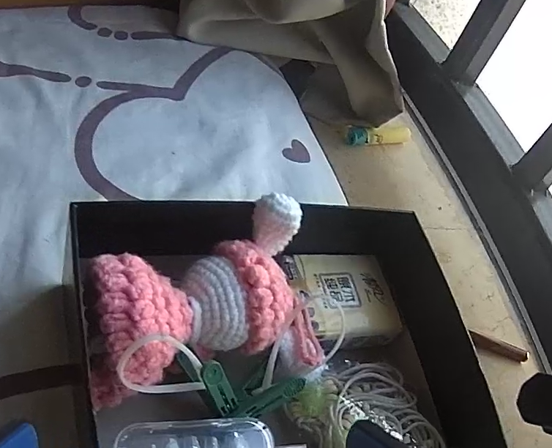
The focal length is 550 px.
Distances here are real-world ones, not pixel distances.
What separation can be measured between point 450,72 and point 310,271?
0.267 m

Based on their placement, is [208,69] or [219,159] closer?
[219,159]

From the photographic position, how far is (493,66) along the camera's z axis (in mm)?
455

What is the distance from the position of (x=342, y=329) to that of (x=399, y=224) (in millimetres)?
80

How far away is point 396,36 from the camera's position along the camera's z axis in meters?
0.519

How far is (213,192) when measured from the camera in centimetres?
35.5

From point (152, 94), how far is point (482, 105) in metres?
0.280

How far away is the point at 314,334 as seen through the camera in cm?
27.4

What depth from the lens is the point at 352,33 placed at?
0.480m

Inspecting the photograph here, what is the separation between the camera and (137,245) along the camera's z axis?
0.882 ft

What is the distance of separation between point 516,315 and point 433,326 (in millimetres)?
219

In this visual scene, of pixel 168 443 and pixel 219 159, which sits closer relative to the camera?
pixel 168 443

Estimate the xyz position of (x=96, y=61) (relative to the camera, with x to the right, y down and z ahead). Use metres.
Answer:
(-0.139, -0.135, 0.411)

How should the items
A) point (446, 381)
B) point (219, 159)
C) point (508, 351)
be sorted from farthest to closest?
1. point (508, 351)
2. point (219, 159)
3. point (446, 381)

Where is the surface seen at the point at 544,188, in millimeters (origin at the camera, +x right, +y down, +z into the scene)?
(215, -34, 400)

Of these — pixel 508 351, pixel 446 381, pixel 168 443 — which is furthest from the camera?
pixel 508 351

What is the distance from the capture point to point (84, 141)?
34.9cm

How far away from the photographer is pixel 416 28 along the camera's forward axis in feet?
1.673

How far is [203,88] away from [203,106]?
1.01 inches

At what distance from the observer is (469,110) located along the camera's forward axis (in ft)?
1.456

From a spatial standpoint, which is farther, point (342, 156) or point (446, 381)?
point (342, 156)

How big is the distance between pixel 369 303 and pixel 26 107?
266 millimetres

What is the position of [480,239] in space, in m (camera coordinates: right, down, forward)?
(0.204, 0.010, 0.517)
